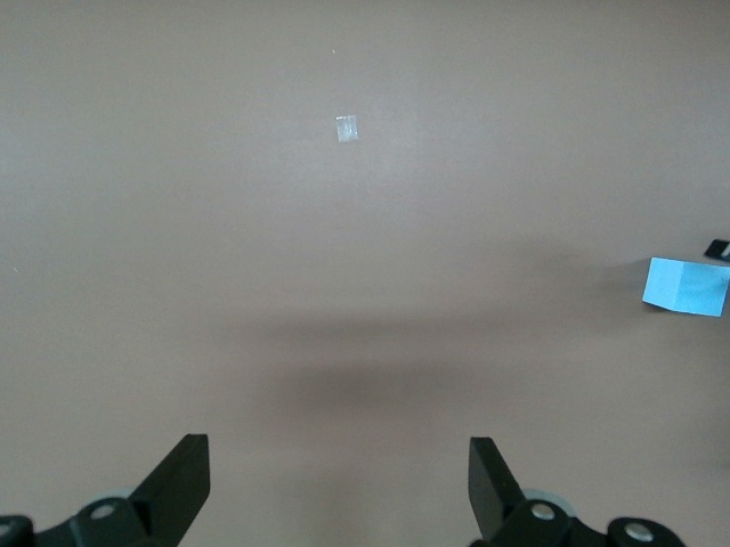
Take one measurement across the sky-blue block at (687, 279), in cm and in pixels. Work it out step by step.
Physical size: about 5.8 cm
Opposite edges: (683, 311), (690, 262)
Size in the image = sqrt((690 - 683)^2 + (311 - 262)^2) = 49 px
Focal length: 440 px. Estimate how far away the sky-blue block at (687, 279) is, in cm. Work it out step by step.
Depth = focal length * physical size / size in the image = 440 * 5.8 / 49 = 52.1 cm
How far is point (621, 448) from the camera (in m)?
0.607
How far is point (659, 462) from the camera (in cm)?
61.0
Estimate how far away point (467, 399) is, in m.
0.600
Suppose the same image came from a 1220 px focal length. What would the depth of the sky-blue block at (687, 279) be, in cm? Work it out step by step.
Depth = focal length * physical size / size in the image = 1220 * 5.8 / 49 = 144.4 cm
